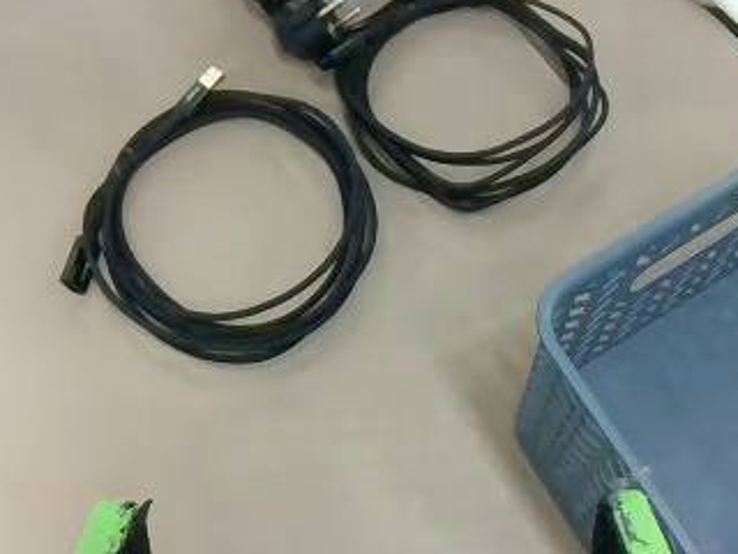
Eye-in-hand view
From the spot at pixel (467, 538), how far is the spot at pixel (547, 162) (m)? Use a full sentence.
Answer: The spot at pixel (467, 538) and the spot at pixel (547, 162) sit about 0.219 m from each other.
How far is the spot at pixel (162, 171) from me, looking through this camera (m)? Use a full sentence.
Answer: The camera is separated from the spot at pixel (162, 171) by 0.492 m.
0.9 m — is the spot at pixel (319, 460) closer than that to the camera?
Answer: Yes.
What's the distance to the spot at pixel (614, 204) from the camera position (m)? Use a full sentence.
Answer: The spot at pixel (614, 204) lies at roughly 0.486 m from the camera.
